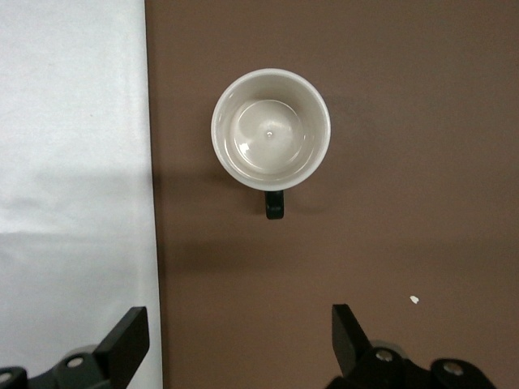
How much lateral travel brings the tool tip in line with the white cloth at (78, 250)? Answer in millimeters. Should be 195 millimeters left.
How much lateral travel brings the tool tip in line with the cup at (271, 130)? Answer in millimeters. Should be 23 millimeters right.
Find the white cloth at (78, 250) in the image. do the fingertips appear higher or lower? In the image, the fingertips appear lower than the white cloth at (78, 250).
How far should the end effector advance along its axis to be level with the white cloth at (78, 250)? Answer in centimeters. Approximately 18.9 centimeters.
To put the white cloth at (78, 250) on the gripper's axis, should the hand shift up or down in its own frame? Move the gripper down.
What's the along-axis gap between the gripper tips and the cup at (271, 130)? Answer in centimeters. I'd say 17.5 centimeters.
